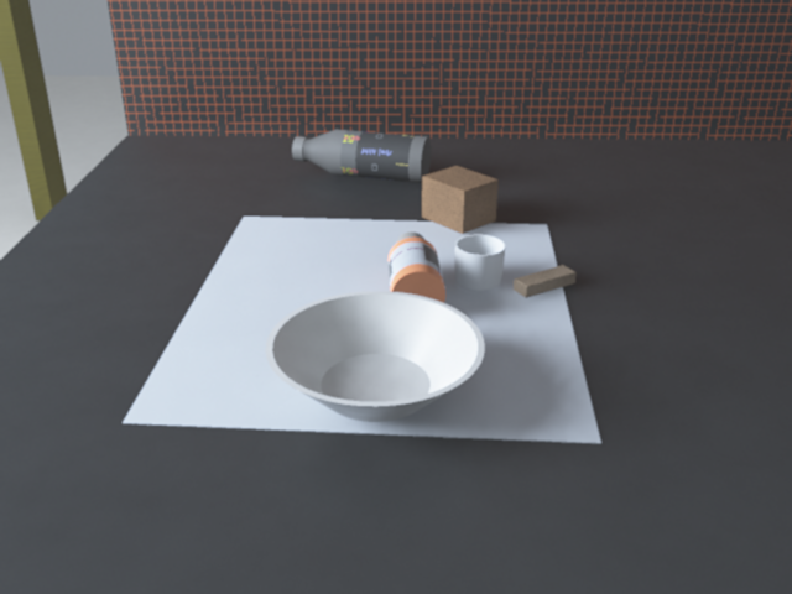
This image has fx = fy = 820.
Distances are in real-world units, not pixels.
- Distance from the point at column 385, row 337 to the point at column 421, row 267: 7 cm
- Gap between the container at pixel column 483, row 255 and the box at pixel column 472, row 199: 8 cm
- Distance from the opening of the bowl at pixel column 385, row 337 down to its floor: 4 cm
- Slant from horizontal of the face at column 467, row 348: 47°
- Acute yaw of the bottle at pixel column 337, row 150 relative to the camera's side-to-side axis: 15°
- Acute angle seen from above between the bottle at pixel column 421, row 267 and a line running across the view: 87°
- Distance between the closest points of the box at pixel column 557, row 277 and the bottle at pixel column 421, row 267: 7 cm
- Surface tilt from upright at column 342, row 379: 90°
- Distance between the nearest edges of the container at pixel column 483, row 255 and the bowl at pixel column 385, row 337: 10 cm
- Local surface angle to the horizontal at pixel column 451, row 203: 90°
